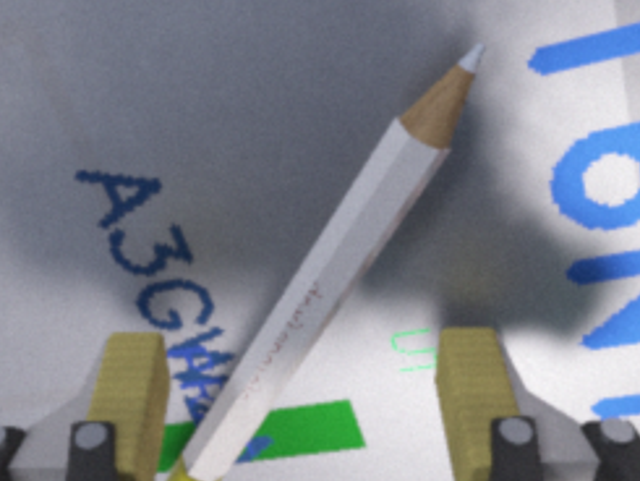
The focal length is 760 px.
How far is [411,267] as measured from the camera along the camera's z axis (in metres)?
0.135

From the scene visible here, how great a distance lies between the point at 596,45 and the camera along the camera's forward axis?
111mm

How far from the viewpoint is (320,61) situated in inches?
4.62

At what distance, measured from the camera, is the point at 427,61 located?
11.5 cm

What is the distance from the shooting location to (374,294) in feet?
0.456

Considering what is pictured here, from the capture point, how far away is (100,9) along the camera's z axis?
11.7 centimetres

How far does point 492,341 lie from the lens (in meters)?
0.132

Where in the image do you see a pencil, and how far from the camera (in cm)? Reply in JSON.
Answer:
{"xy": [325, 281], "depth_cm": 12.7}
